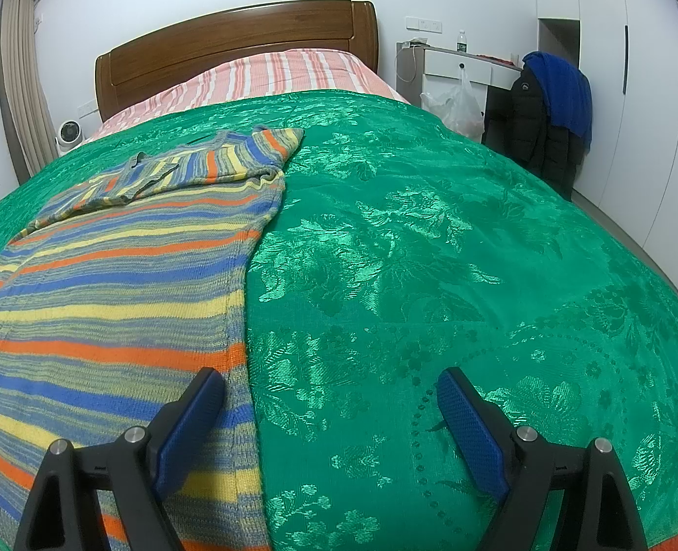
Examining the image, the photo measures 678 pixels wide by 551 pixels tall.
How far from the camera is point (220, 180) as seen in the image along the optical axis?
0.240m

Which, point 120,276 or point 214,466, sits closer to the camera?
point 214,466

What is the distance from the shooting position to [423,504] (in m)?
0.068

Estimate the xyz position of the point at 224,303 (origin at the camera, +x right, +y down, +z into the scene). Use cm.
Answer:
(-5.0, 1.2, 12.5)

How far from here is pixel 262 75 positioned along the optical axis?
116.0 cm

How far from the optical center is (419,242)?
0.559 ft

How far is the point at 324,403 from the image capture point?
0.311ft

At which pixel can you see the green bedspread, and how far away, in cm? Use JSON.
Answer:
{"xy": [447, 272], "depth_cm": 15.1}

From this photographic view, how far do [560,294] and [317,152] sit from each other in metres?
0.266

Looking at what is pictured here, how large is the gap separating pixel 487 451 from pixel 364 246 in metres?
0.122

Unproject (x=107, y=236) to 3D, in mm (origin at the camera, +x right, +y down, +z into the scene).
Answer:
(-182, -33, 184)

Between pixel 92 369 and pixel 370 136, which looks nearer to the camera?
pixel 92 369

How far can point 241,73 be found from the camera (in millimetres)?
1185

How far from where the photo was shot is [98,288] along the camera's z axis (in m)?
0.134

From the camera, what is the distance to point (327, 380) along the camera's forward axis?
0.101m

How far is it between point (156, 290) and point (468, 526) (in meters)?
0.167

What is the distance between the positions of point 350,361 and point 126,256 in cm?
15.8

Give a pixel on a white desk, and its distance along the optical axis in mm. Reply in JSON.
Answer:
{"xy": [462, 66], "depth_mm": 1188}

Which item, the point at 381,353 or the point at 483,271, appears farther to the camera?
the point at 483,271

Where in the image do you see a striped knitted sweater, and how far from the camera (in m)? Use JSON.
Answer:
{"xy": [119, 286], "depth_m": 0.136}
